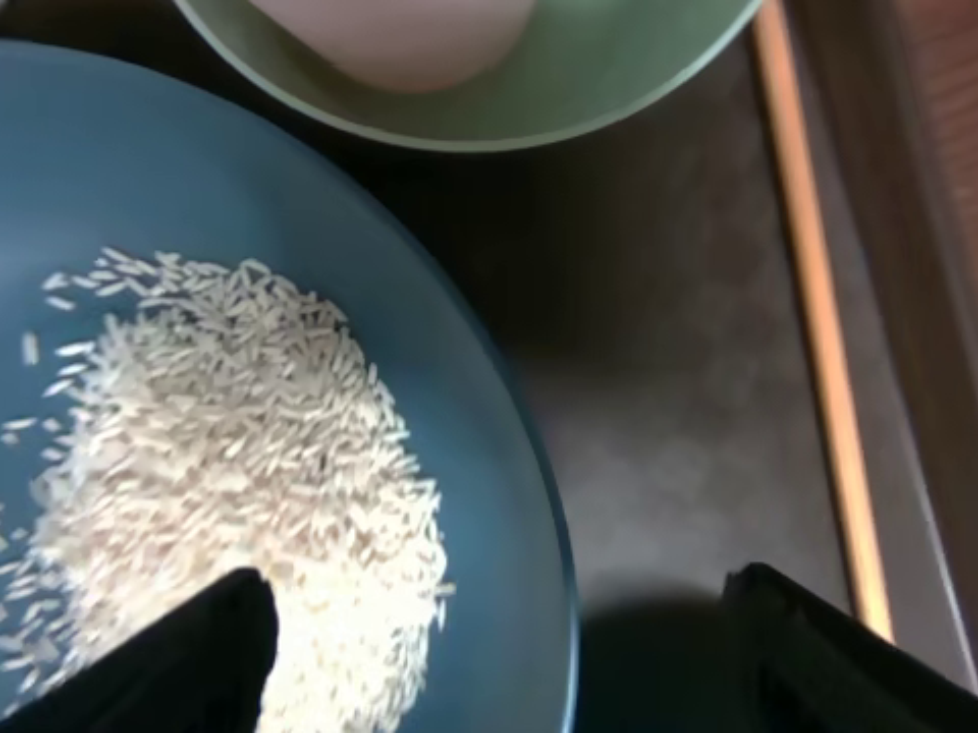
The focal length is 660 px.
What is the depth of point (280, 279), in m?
0.150
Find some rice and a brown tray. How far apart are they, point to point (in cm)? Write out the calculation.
Rice: pixel (225, 489), depth ≈ 15.5 cm
Brown tray: pixel (653, 367), depth ≈ 15.9 cm
Gap in the image plane ≈ 10.5 cm
Depth gap = 15.9 - 15.5 = 0.4 cm
Total distance = √(gap in the image plane² + depth gap²) = √(10.5² + 0.4²) = 10.5 cm
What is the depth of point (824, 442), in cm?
16.1
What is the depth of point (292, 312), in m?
0.153
